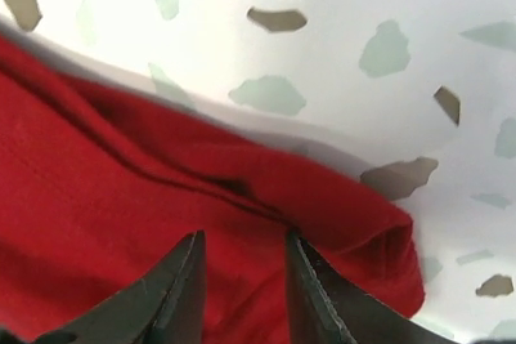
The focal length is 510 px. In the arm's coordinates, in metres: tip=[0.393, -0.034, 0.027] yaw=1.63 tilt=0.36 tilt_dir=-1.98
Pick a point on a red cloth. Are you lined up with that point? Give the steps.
Red cloth: at (1, 188)
Spot straight below the gripper: (251, 225)
Error right in the picture ≈ -0.087 m
Error up in the picture ≈ -0.004 m
Picture right, in the arm's axes = (cos(yaw), sin(yaw)) = (cos(1.63), sin(1.63)) = (-0.059, 0.998)
Picture up, in the arm's axes = (-sin(yaw), cos(yaw)) = (-0.998, -0.059)
Move = error right × picture right + error up × picture up = -0.087 × (-0.059, 0.998) + (-0.004) × (-0.998, -0.059) = (0.009, -0.087) m
Goal = tip + move = (0.393, -0.034) + (0.009, -0.087) = (0.402, -0.121) m
Distance to move = √(0.009² + (-0.087)²) = 0.087 m
Lined up (within 0.02 m)? 0.087 ≥ 0.02, so no
